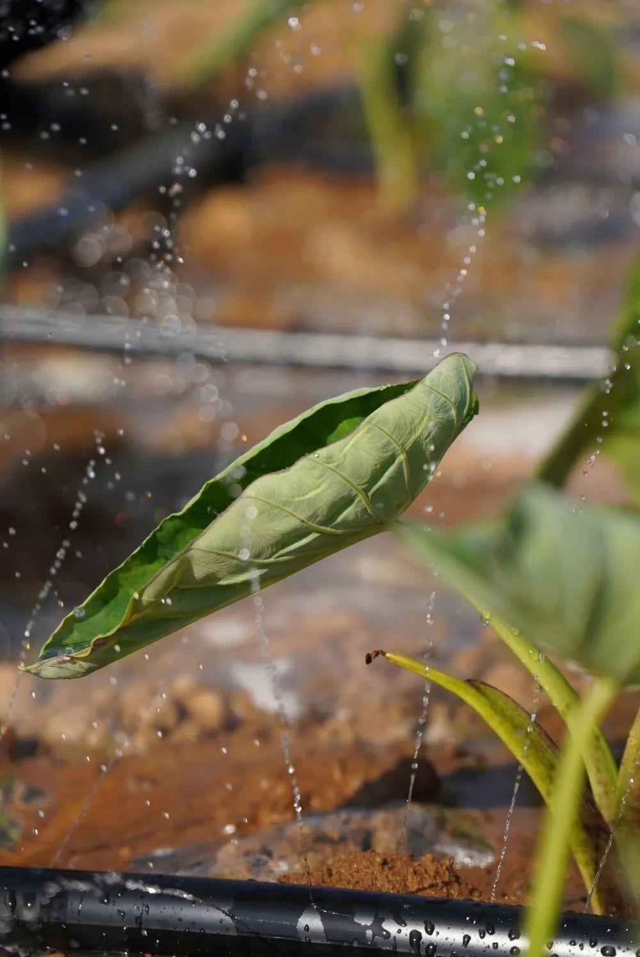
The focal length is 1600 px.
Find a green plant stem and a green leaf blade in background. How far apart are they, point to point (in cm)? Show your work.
Green plant stem: at (535, 766), depth ≈ 60.7 cm
Green leaf blade in background: at (270, 515), depth ≈ 54.0 cm
Difference across the image ≈ 13.8 cm
Depth difference = 60.7 - 54.0 = 6.7 cm
Total distance = √(difference across the image² + depth difference²) = √(13.8² + 6.7²) = 15.3 cm
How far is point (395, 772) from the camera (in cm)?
77.6
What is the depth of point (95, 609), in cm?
58.2
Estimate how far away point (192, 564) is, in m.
0.544
